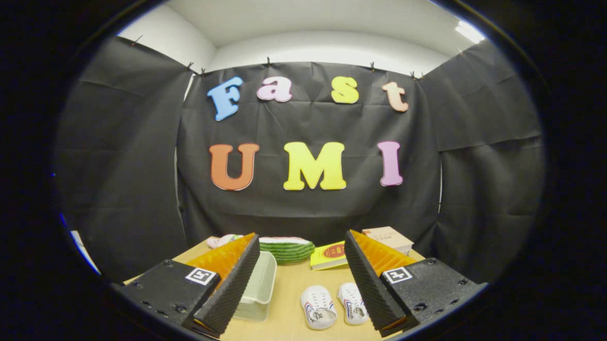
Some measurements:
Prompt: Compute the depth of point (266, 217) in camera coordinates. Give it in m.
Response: 0.924 meters

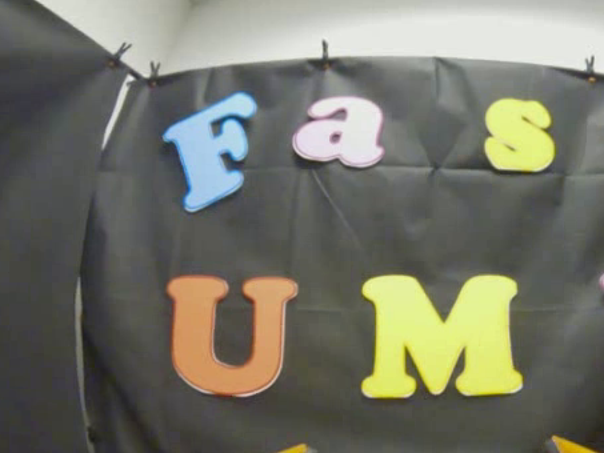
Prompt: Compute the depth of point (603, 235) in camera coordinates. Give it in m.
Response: 0.866 meters

